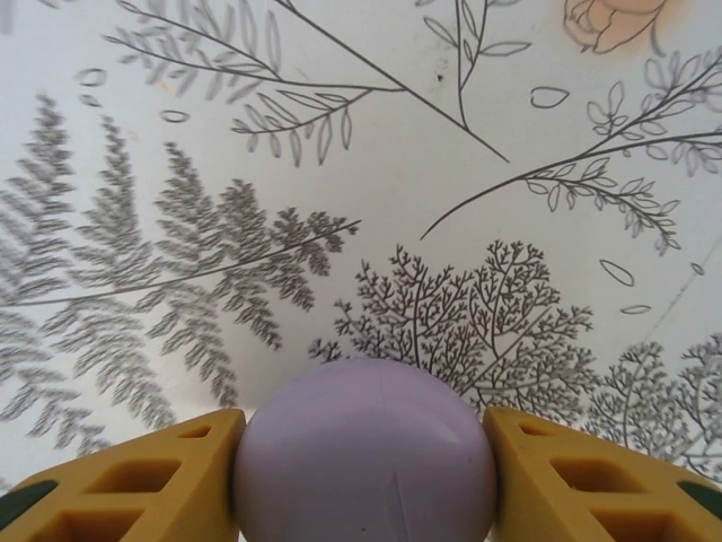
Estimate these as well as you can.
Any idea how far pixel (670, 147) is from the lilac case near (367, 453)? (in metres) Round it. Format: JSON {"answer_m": 0.08}
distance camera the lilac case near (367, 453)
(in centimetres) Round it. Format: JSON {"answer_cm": 7}
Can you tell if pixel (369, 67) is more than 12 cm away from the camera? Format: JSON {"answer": false}
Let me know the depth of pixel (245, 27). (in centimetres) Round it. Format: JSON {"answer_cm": 8}
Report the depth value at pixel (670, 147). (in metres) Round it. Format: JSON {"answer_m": 0.09}
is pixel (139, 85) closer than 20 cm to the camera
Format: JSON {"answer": true}
